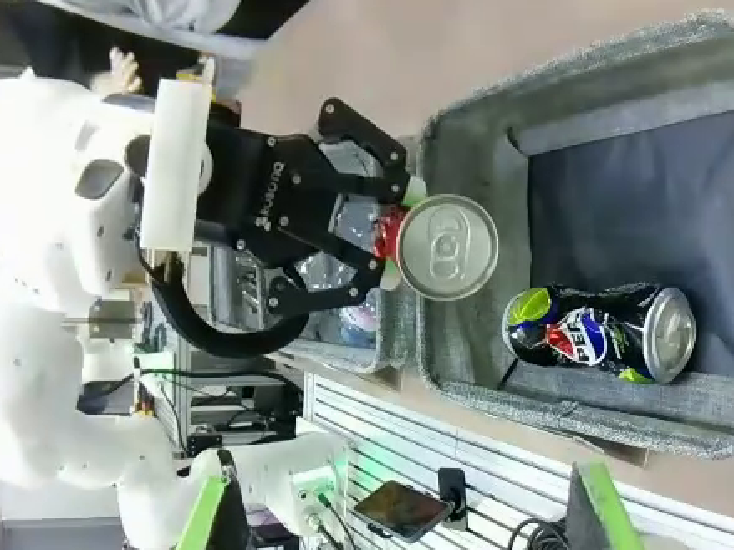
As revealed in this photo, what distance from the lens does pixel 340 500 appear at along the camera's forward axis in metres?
1.040

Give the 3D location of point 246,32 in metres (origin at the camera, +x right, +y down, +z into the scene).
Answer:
(-0.258, -0.519, 1.213)

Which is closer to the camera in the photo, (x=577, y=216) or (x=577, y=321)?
(x=577, y=321)

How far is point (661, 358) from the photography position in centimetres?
32.5

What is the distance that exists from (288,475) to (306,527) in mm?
107

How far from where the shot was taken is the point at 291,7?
1.199 m

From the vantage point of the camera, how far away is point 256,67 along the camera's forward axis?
3.849ft

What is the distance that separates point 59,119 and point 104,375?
7.016ft

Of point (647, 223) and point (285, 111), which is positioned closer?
point (647, 223)

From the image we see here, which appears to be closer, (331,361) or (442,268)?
(442,268)

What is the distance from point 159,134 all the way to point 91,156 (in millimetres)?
80

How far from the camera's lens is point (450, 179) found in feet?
1.594

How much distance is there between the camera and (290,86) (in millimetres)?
993

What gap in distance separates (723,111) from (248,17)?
1075mm

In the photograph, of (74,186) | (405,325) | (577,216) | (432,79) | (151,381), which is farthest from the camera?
(151,381)

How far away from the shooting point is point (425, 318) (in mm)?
474

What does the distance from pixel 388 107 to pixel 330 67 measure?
20.3cm

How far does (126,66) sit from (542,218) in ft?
2.936

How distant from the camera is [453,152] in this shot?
0.484 metres

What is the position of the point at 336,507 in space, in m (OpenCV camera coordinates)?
(-0.057, 0.420, 1.043)

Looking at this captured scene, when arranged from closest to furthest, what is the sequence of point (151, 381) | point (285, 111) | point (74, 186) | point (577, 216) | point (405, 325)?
point (74, 186)
point (577, 216)
point (405, 325)
point (285, 111)
point (151, 381)

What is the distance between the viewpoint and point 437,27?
2.036ft

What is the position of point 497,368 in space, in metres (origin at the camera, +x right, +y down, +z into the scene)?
(0.107, 0.076, 0.485)
